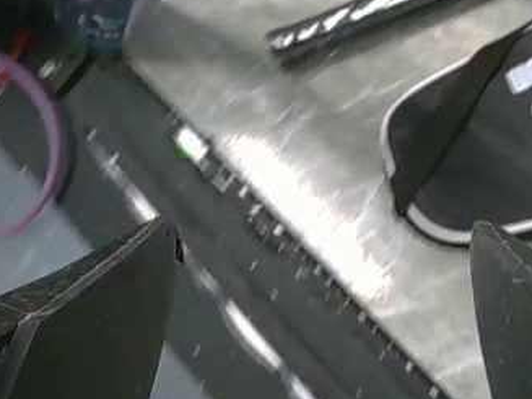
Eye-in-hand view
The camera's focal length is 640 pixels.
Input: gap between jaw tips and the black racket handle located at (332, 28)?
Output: about 286 millimeters
